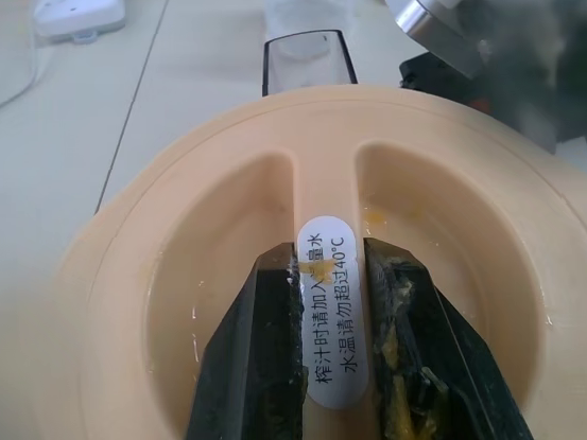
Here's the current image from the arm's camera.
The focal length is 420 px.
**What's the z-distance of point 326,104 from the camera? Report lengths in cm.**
12.0

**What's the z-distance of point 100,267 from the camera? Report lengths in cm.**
10.0

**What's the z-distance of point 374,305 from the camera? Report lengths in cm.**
8.4

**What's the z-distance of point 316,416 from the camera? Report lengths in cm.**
8.0

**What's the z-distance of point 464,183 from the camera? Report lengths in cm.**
10.5

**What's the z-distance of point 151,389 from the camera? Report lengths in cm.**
8.8

